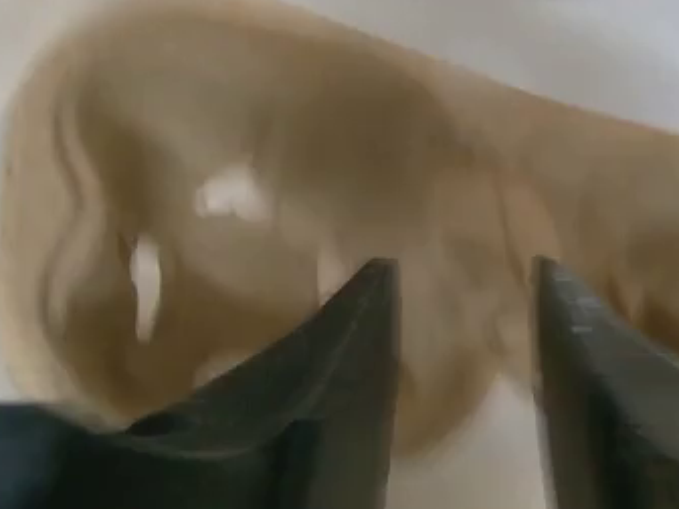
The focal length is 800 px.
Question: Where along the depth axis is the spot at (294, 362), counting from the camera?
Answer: Maybe 9.8 centimeters.

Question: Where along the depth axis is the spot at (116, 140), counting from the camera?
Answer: Maybe 15.8 centimeters.

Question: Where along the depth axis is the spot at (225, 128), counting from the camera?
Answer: Maybe 16.0 centimeters.

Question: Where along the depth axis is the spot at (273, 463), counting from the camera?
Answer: Maybe 7.6 centimeters.

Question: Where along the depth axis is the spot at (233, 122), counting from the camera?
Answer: Maybe 16.0 centimeters.

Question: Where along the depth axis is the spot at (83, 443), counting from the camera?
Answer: Maybe 4.4 centimeters.

